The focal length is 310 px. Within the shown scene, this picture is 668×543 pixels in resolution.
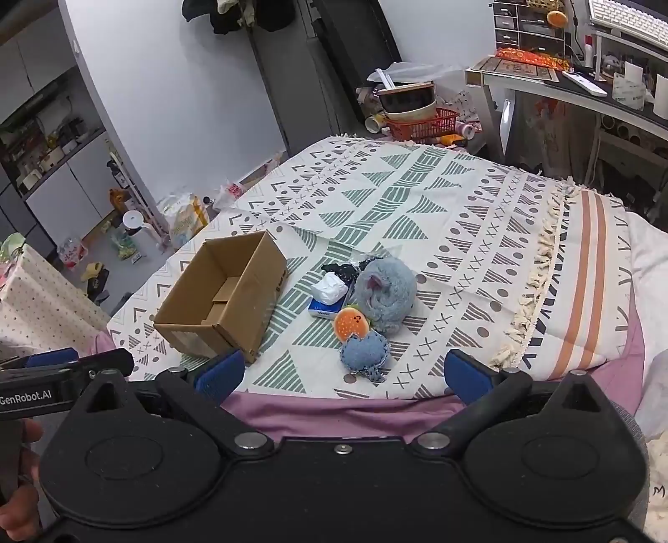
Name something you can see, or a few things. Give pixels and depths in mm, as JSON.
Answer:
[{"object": "blue tissue pack", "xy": [322, 310], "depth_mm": 449}, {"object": "orange burger toy", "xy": [352, 324], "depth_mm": 406}, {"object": "grey-blue plush", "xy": [386, 295], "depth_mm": 399}, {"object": "denim cushion", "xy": [364, 353], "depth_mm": 377}, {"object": "white wad", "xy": [330, 288], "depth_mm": 434}, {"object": "patterned cover", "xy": [418, 196], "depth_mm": 609}]

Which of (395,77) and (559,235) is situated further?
(395,77)

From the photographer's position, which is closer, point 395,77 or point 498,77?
point 498,77

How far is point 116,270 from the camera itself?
158.0cm

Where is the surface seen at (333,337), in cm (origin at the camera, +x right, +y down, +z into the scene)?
(-1.4, 8.8, 43.7)

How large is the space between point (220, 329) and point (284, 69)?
1605 mm

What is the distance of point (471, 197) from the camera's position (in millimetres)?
551

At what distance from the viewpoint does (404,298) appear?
38.3 centimetres

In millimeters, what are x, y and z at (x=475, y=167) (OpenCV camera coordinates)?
(300, -244, 631)

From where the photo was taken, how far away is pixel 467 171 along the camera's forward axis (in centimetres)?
62.9

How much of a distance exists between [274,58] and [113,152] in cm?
104.9

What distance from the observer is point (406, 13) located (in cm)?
84.2

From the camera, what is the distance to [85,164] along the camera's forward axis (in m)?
1.737

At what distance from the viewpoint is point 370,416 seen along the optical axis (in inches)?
13.68

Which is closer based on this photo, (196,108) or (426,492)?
(426,492)

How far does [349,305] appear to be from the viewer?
42.6 centimetres

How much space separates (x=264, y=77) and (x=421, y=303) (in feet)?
5.720

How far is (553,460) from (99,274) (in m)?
2.199
